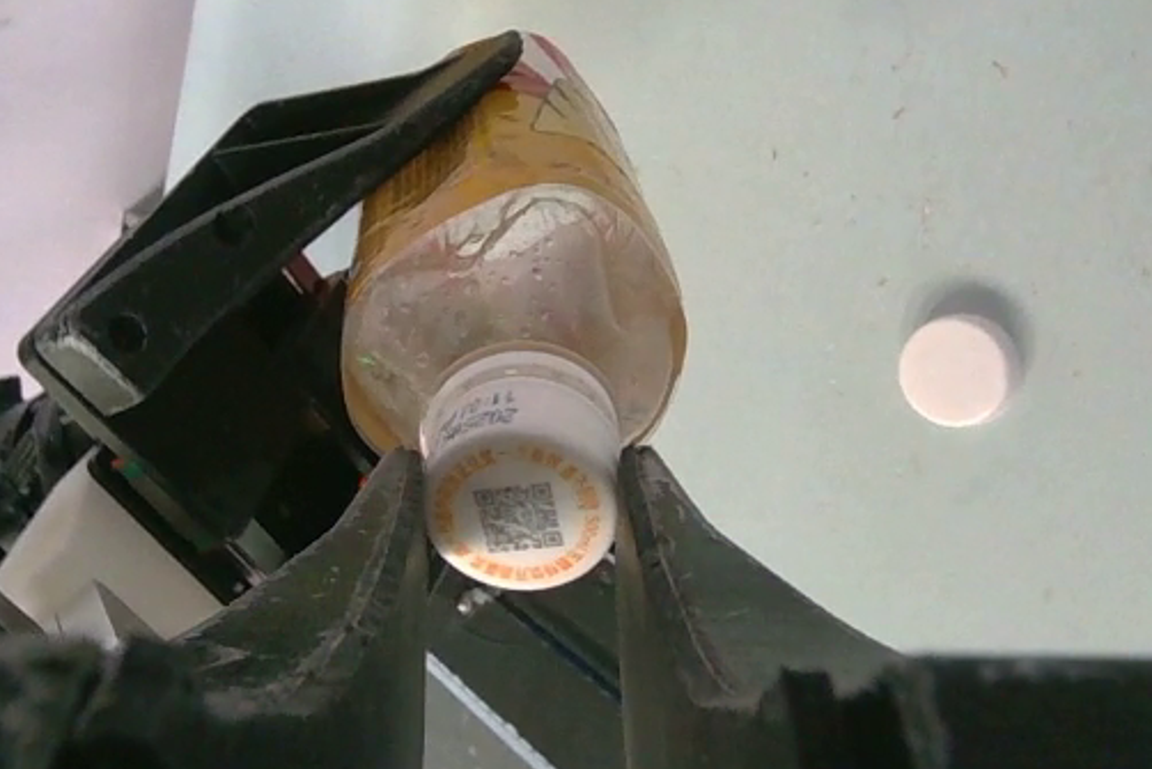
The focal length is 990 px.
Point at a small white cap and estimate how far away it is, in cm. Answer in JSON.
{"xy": [958, 354], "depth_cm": 34.4}
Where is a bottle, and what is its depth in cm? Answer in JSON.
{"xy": [526, 262], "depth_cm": 16.6}
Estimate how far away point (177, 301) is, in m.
0.200
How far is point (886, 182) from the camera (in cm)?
36.8
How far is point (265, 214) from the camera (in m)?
0.210
